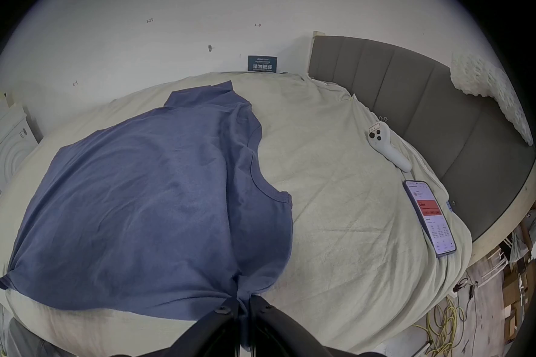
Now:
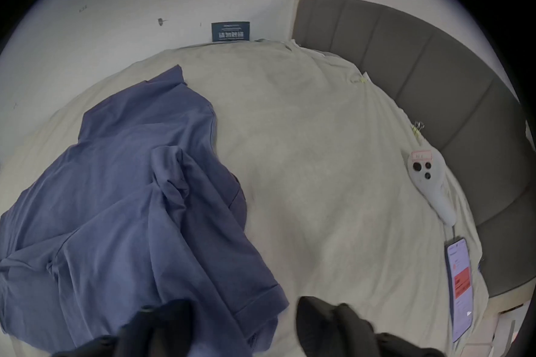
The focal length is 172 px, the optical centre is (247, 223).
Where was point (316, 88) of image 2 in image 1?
[311, 101]
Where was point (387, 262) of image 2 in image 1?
[342, 165]
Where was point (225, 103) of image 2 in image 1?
[256, 103]
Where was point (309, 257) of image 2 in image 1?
[291, 152]
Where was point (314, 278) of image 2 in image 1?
[293, 158]
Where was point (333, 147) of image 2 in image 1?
[312, 122]
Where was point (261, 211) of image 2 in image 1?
[269, 136]
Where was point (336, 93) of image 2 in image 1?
[324, 104]
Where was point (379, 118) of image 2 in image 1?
[352, 116]
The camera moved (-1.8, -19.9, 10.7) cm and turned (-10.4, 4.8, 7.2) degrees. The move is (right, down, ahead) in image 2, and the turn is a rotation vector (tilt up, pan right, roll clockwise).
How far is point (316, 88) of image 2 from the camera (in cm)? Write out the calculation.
Same point in image 1: (311, 101)
Lens distortion: too large to triangulate
Estimated depth: about 22.9 cm
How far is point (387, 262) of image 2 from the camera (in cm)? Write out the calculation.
Same point in image 1: (342, 165)
Lens distortion: too large to triangulate
Estimated depth: about 13.3 cm
